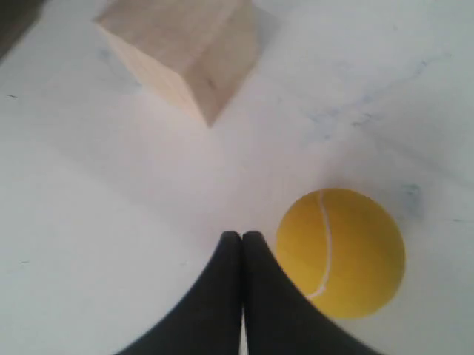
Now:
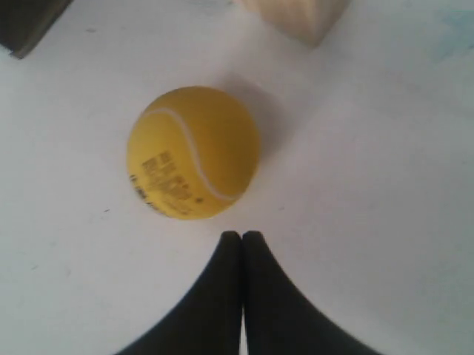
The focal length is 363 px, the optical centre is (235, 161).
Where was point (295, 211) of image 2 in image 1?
[200, 267]
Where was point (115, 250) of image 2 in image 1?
[34, 300]
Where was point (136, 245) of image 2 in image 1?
[55, 296]
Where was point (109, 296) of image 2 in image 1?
[24, 343]
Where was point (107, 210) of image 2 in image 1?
[31, 261]
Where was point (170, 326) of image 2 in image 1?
on the gripper
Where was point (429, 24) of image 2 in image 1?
[318, 115]
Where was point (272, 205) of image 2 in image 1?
[182, 261]
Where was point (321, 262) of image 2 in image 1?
hidden
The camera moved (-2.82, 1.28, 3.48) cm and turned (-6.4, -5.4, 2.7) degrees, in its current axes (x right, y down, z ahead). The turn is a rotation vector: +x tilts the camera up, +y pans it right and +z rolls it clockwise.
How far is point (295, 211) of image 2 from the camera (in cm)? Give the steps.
In image 1: (200, 267)
Lens distortion: small
Corrected for the turn = (200, 267) rotated by (6.4, 5.4, -2.7) degrees = (239, 225)
Shift in x = 239 - 295 = -56 px
Pixels from centre = 239 - 235 = 4 px
Depth = (focal length * move right - pixels from centre * move ahead) / shift = (363 * (-2.82) - 4 * 3.48) / (-56) = (-1023.66 - 13.92) / (-56) = -1037.58 / (-56) = 18.5 cm
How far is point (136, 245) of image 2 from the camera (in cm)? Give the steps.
In image 1: (55, 296)
Lens distortion: small
Corrected for the turn = (55, 296) rotated by (6.4, 5.4, -2.7) degrees = (106, 254)
Shift in x = 106 - 136 = -30 px
Pixels from centre = 106 - 235 = -129 px
Depth = (focal length * move right - pixels from centre * move ahead) / shift = (363 * (-2.82) - (-129) * 3.48) / (-30) = (-1023.66 - (-448.92)) / (-30) = -574.74 / (-30) = 19.2 cm
